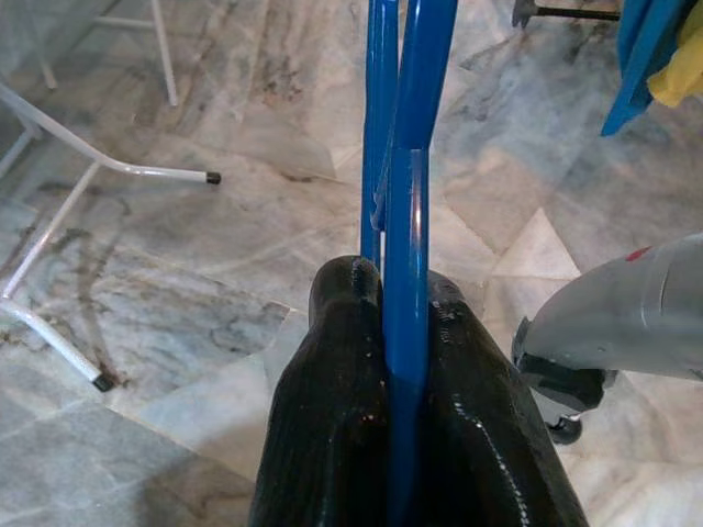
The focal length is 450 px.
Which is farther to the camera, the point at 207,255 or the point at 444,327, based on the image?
the point at 207,255

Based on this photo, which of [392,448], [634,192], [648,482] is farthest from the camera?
[634,192]

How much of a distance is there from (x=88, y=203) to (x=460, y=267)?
2.837 feet

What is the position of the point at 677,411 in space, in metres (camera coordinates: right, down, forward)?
(0.563, 0.261, 0.785)

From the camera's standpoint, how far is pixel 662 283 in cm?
26.8

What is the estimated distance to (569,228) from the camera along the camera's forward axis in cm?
89.9

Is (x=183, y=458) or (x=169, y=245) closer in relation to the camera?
(x=183, y=458)

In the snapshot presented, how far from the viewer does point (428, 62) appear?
0.064m

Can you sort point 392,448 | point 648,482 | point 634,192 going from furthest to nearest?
point 634,192 → point 648,482 → point 392,448

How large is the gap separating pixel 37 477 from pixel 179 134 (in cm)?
77.4

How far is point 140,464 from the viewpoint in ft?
2.612

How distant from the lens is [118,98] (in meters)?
1.177

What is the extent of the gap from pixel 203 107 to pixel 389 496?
1.219 meters

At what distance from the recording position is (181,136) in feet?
3.604

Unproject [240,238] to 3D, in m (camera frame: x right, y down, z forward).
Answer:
(-0.247, -0.051, 0.959)

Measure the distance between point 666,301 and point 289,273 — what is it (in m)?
0.728

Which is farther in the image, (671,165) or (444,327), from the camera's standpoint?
(671,165)

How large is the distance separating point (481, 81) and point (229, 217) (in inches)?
27.02

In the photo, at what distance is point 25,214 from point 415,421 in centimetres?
127.9

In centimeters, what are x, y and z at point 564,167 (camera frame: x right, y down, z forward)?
(44.9, -20.5, 96.4)

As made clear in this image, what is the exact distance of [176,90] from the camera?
1167mm

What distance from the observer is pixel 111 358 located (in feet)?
2.899

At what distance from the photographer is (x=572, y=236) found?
0.891 metres
